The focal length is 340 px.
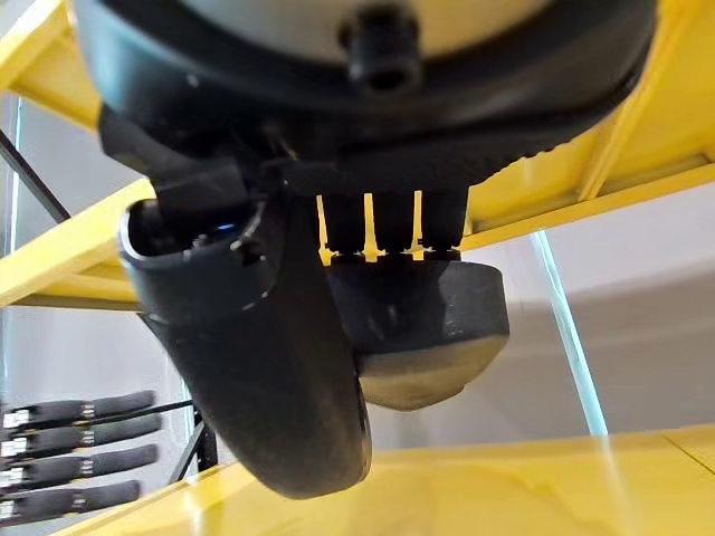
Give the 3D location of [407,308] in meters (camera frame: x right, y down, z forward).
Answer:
(0.015, 0.009, 0.102)

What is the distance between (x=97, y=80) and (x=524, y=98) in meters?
0.063

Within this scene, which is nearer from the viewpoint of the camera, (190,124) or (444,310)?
(190,124)

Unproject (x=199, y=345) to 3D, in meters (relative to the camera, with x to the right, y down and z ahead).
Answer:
(-0.030, 0.013, 0.065)

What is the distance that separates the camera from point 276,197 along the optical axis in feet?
0.208

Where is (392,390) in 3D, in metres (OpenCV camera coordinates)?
(0.012, 0.036, 0.110)

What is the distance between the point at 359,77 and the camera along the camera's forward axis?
0.153ft

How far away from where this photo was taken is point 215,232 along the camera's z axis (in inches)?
2.44

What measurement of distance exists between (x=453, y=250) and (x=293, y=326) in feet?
0.253

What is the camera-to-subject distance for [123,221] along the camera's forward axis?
0.057 m

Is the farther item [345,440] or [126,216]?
[345,440]

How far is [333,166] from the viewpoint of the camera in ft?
0.200

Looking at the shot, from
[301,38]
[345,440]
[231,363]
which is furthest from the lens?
[345,440]

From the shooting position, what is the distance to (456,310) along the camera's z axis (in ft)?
0.337

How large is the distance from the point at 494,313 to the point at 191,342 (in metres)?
0.086

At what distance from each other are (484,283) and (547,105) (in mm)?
66

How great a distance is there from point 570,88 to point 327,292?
0.056 metres

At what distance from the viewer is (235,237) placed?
6.0cm

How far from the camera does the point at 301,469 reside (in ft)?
0.298

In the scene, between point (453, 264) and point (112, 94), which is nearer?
point (112, 94)

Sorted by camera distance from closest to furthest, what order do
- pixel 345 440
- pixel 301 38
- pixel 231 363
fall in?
1. pixel 301 38
2. pixel 231 363
3. pixel 345 440

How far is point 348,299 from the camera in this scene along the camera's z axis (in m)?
0.107
